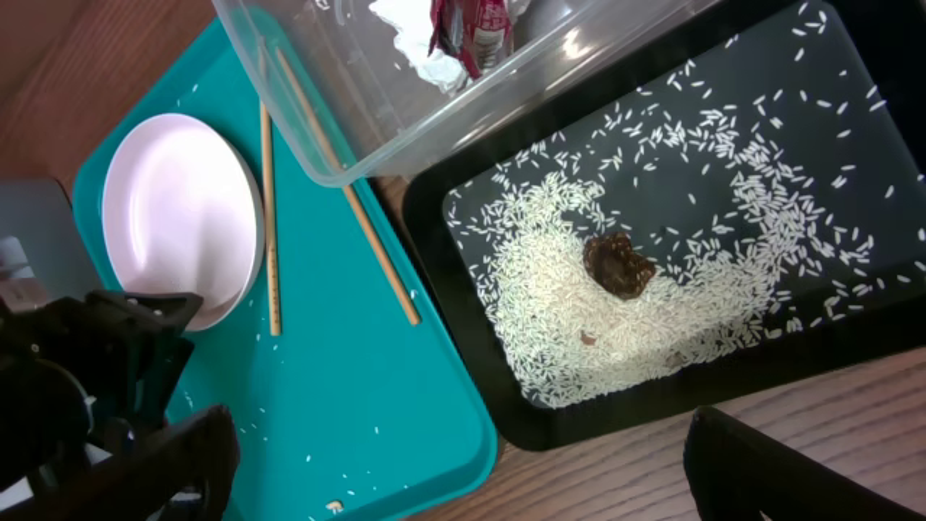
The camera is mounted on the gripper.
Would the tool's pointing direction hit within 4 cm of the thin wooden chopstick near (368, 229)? No.
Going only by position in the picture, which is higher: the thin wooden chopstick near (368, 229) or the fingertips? The thin wooden chopstick near (368, 229).
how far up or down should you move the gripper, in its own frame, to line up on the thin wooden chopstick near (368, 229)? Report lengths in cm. 5.5 down
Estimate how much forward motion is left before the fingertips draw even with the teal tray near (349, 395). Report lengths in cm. 22.4
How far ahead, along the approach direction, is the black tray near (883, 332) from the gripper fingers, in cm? 12.9
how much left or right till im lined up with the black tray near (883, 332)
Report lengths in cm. 21.5 to the right
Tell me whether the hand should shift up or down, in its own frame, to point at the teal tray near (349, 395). down
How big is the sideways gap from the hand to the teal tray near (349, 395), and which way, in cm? 9.0 to the left
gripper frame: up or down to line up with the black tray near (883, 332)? down
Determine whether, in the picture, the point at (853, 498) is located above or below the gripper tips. Below.
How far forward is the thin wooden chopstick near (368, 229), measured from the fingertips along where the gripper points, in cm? 25.6
